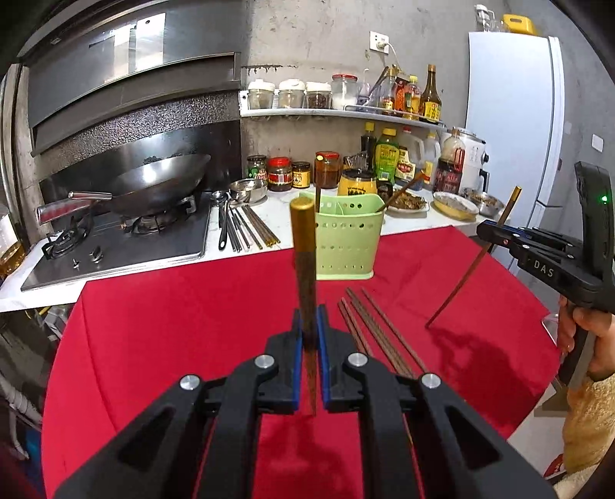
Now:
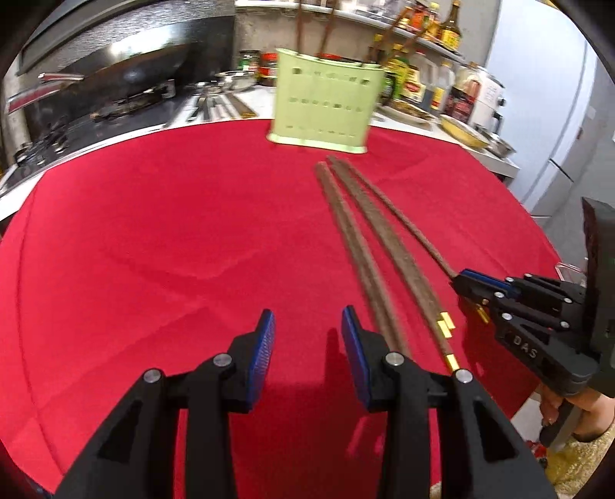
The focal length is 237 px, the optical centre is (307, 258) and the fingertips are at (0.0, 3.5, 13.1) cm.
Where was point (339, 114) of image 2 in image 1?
[351, 253]
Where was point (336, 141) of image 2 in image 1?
[351, 273]
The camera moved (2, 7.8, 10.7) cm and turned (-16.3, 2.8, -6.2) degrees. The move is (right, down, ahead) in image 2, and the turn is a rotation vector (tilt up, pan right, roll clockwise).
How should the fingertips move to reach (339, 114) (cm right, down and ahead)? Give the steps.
Match in image 1: (351, 253)
Lens distortion: too large to triangulate
Depth ≈ 26.8 cm
Right of the camera ≈ 4.2 cm
Down from the camera ≈ -19.0 cm
From the fingertips = (right, down, depth) − fingertips = (4.2, -19.0, 26.8) − (0.0, 3.5, 13.1) = (4.2, -22.5, 13.7) cm
Between the fingers? no
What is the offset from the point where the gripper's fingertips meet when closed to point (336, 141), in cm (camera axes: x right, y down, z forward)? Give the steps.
Match in image 1: (351, 273)
Lens distortion: too large to triangulate
Depth ≈ 30.2 cm
Right of the camera ≈ 4.2 cm
Down from the camera ≈ -16.4 cm
From the fingertips = (right, down, depth) − fingertips = (4.2, -16.4, 30.2) − (0.0, 3.5, 13.1) = (4.2, -19.9, 17.1) cm
Between the fingers? no
